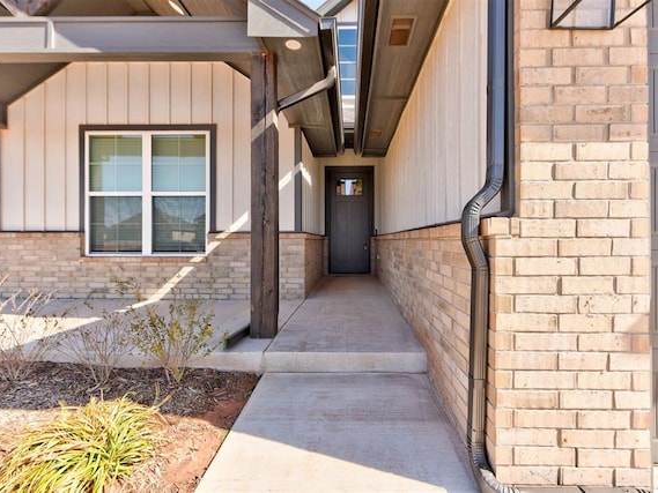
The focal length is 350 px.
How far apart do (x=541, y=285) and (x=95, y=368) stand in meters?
3.44

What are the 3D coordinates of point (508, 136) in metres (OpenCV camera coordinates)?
(0.90, -0.55, 1.73)

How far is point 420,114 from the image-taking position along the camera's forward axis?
4026 millimetres

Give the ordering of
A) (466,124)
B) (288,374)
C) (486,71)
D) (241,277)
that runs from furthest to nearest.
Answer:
(241,277) → (288,374) → (466,124) → (486,71)

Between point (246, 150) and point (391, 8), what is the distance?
138 inches

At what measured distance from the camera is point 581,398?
1.63m

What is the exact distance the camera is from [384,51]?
3.56m

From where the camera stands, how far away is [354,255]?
9.49 metres

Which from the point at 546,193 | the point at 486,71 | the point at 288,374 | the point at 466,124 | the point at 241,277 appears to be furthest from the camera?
the point at 241,277

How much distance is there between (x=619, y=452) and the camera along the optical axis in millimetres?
1609

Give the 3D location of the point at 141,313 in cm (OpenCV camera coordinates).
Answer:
(-252, 91, 489)

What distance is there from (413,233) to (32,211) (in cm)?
631

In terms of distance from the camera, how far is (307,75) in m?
4.12

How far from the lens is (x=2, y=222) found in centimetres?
620

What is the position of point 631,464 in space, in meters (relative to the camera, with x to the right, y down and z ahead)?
(1.43, 1.03, 1.60)

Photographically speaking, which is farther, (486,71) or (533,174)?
(486,71)

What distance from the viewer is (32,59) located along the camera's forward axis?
3722 mm

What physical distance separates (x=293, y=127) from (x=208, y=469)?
5181 millimetres

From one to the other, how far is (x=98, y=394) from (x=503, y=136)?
3.25m

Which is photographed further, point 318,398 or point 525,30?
point 318,398

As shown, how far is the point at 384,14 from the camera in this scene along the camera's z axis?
2993 millimetres

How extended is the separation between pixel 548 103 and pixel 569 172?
35cm

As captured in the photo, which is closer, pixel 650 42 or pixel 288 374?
pixel 650 42
